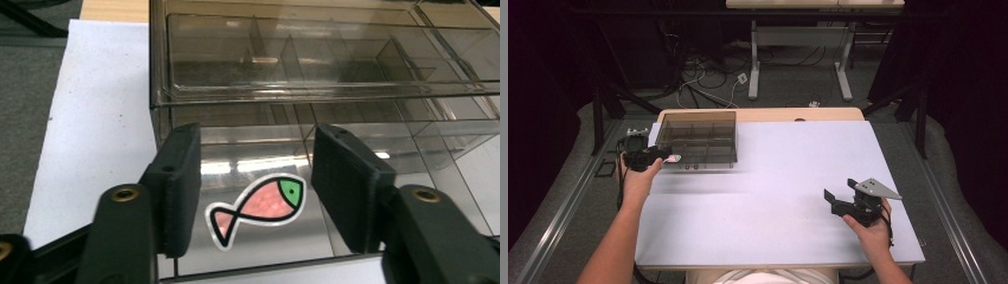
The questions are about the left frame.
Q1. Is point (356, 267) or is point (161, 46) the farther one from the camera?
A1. point (356, 267)

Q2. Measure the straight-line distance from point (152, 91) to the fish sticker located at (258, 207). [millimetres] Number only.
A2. 68

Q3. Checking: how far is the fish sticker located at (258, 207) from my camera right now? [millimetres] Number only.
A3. 133

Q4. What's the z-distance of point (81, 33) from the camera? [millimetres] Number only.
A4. 277

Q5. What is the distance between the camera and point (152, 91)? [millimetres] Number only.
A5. 117

